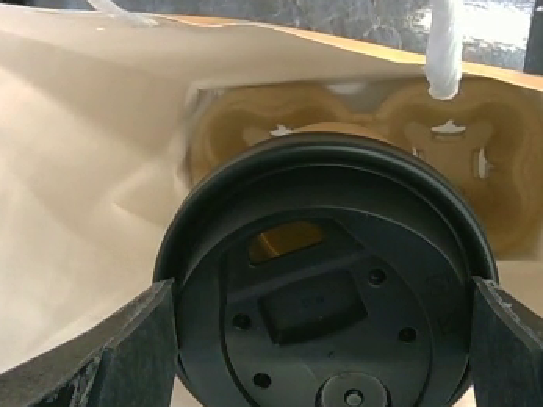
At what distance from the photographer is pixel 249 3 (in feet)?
1.386

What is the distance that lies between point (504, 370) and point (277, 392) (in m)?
0.061

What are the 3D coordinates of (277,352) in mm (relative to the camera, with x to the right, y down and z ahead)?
(2, 36, 149)

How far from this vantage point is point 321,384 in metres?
0.151

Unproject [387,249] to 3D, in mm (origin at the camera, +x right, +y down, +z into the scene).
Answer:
(26, 10, 136)

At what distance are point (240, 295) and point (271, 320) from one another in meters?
0.010

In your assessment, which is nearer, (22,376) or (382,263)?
(22,376)

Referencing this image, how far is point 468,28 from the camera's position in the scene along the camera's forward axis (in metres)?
0.398

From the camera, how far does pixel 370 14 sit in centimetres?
40.9

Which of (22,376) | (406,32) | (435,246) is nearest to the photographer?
(22,376)

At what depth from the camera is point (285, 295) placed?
14.4cm

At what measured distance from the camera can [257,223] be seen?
0.137 meters

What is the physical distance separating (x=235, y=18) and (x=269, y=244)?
31.3 centimetres

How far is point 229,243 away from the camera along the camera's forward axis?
13.9cm

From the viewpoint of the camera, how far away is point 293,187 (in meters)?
0.140

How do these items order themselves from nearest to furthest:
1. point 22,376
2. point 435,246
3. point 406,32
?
1. point 22,376
2. point 435,246
3. point 406,32

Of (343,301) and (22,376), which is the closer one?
(22,376)

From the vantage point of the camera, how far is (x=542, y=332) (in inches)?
4.06

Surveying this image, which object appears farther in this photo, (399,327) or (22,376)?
(399,327)

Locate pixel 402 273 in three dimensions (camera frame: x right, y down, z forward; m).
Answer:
(0.030, 0.016, 0.137)

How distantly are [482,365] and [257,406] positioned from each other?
2.28 inches

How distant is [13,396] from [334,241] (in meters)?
0.075

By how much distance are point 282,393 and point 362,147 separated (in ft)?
0.210
